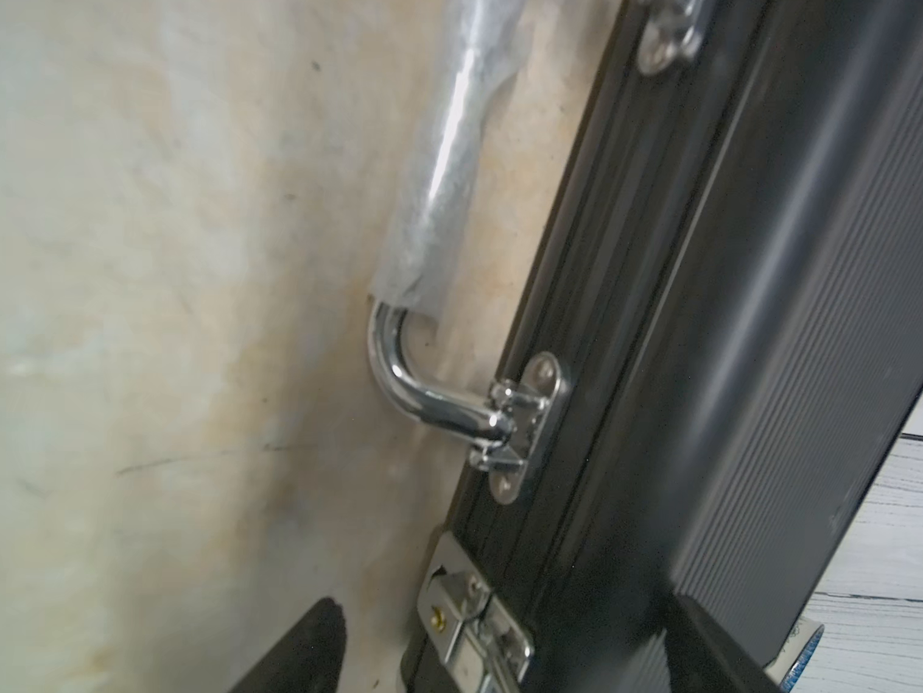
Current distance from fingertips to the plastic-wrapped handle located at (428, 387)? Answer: Distance is 2.0 in.
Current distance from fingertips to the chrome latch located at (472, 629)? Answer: Distance is 0.6 in.
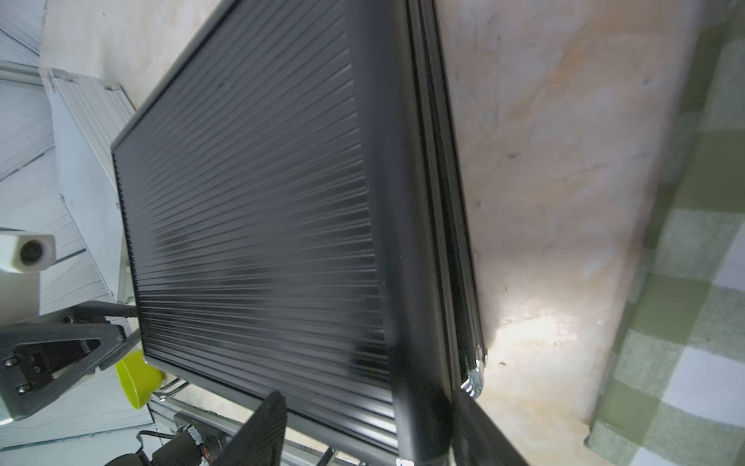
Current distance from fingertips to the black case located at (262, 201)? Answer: Distance is 3.7 in.
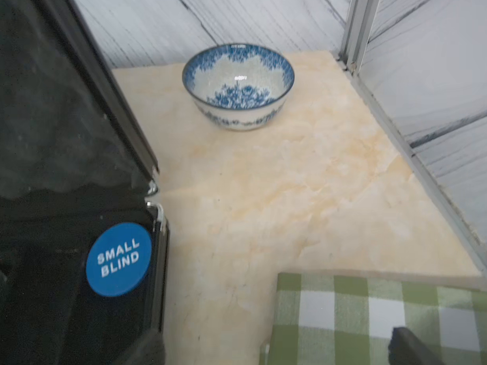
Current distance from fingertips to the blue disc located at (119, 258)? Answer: Distance is 5.6 in.
